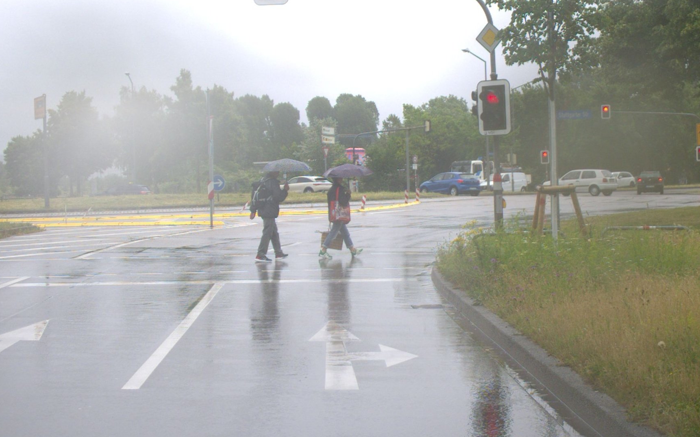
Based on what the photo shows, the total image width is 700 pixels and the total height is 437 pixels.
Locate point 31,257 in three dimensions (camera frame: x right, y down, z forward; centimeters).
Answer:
(-591, 71, 2586)

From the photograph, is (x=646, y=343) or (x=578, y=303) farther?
(x=578, y=303)

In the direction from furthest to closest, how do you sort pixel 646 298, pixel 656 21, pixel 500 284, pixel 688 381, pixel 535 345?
pixel 656 21, pixel 500 284, pixel 646 298, pixel 535 345, pixel 688 381

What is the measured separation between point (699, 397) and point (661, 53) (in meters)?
25.4

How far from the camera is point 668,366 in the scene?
30.3 ft

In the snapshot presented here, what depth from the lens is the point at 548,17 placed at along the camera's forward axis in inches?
714

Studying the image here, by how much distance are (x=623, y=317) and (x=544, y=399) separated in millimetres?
1800

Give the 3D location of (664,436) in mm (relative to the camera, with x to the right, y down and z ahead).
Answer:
(1709, 1180, 7569)

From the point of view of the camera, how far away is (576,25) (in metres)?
17.6

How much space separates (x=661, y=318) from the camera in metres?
11.7

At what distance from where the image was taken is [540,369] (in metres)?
10.7

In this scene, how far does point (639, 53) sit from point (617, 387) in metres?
25.0

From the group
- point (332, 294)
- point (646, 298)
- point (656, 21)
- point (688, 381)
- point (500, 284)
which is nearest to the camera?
point (688, 381)

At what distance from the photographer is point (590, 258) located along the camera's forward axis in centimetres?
1591

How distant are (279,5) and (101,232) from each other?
1180 cm

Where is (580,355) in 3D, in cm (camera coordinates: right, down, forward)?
(172, 101, 1037)

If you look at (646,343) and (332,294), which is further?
(332,294)

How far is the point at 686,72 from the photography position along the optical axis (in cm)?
3766

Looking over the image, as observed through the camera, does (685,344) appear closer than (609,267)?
Yes

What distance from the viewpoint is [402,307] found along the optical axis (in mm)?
62761

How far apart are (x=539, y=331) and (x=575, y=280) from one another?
6.77 feet

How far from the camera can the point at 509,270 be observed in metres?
15.8

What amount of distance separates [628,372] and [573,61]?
29.8ft
